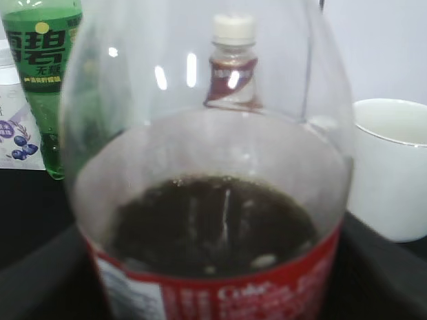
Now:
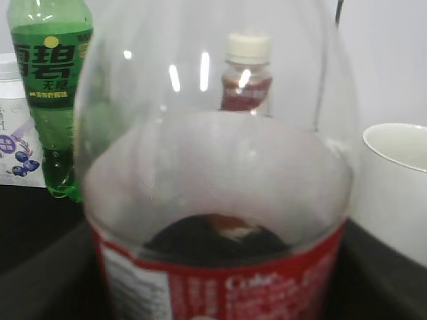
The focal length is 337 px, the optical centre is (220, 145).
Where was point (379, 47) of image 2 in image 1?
hidden
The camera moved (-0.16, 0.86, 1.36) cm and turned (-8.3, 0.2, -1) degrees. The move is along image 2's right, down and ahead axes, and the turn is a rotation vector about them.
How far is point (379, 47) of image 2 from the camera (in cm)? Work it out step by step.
In image 1: hidden, so can't triangulate
Estimated depth ≈ 40.0 cm
